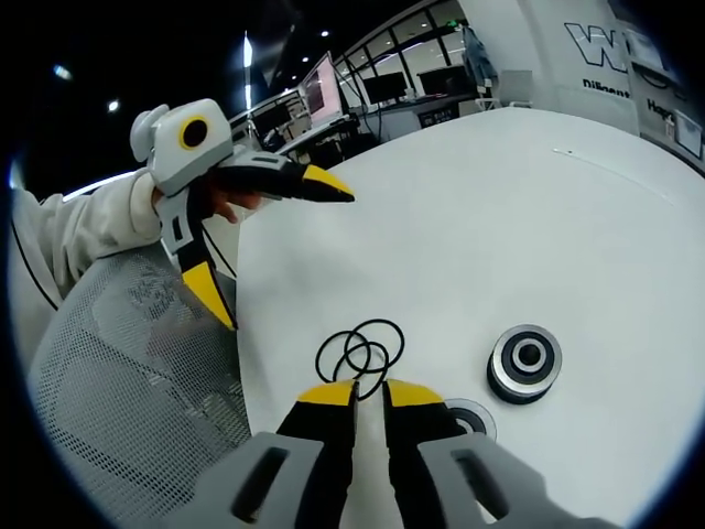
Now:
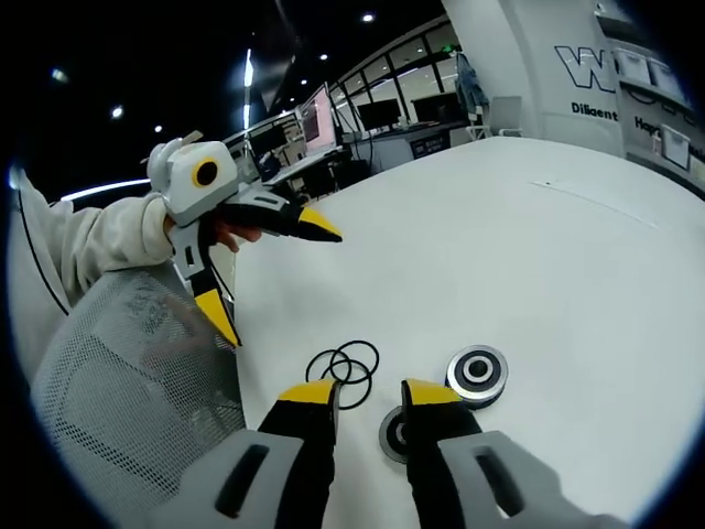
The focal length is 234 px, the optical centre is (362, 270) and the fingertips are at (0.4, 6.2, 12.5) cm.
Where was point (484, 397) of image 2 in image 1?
[536, 392]
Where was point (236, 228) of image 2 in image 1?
[232, 195]
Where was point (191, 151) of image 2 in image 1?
[177, 113]
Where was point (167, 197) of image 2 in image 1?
[153, 166]
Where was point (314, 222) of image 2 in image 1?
[321, 179]
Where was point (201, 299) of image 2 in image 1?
[188, 275]
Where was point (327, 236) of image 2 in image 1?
[337, 196]
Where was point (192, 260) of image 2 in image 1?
[180, 232]
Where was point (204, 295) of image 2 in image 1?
[192, 271]
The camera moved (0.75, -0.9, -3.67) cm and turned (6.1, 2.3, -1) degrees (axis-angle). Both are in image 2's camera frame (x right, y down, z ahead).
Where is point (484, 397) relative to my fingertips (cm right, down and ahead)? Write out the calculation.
Same point in image 1: (536, 392)
Lens distortion: too large to triangulate
Depth by eye ~ 11.3 cm
Right of the camera ~ 7.4 cm
Down from the camera ~ 7.7 cm
From the fingertips = (right, down, depth) - fingertips = (7.4, 7.7, 11.3) - (0.4, 6.2, 12.5) = (7.0, 1.5, -1.2) cm
Would closing now pinch that exact spot? no
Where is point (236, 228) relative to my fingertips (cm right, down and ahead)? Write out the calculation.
Same point in image 1: (232, 195)
Lens distortion: too large to triangulate
Depth by eye ~ 23.8 cm
Right of the camera ~ -14.6 cm
Down from the camera ~ -4.9 cm
From the fingertips = (right, down, depth) - fingertips = (-14.6, -4.9, 23.8) - (0.4, 6.2, 12.5) = (-15.0, -11.1, 11.3) cm
Would closing now pinch that exact spot? no
